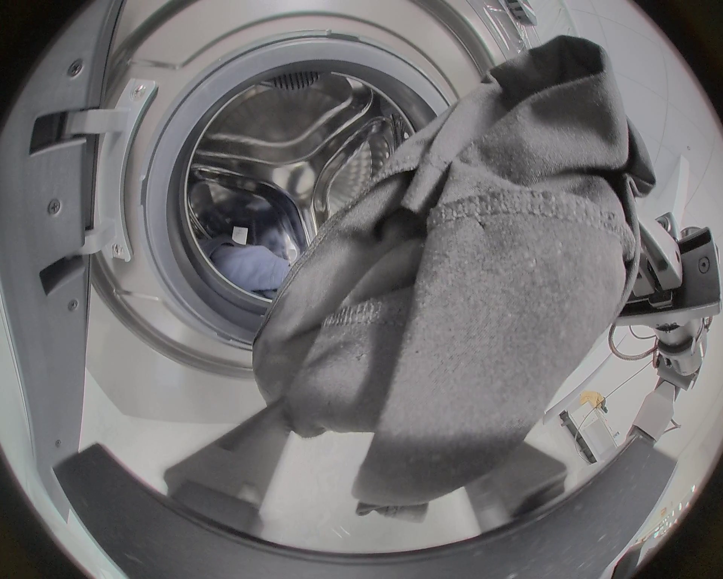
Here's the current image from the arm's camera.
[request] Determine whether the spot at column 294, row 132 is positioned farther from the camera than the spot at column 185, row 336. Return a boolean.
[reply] true
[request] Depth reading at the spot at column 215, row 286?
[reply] approximately 203 mm
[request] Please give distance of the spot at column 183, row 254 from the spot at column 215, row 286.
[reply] approximately 68 mm
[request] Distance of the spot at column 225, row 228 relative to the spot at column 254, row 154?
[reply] approximately 184 mm
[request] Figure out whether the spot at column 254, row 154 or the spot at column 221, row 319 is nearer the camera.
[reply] the spot at column 221, row 319
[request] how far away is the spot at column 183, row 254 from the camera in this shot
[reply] approximately 142 mm
